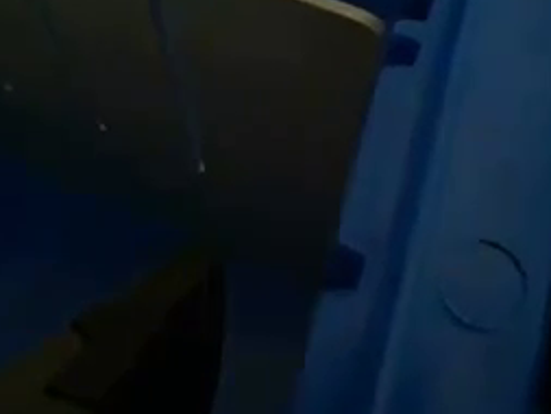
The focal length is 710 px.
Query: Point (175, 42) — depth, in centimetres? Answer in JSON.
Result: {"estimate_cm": 15.2}
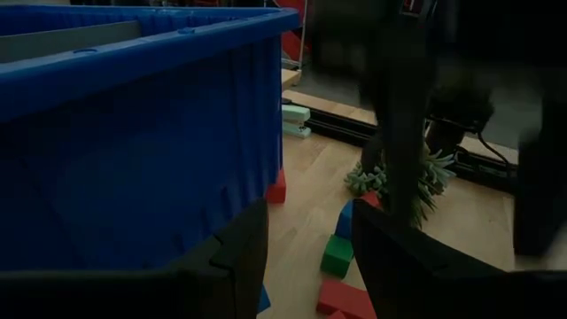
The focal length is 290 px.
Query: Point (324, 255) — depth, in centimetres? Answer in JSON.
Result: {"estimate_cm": 31.4}
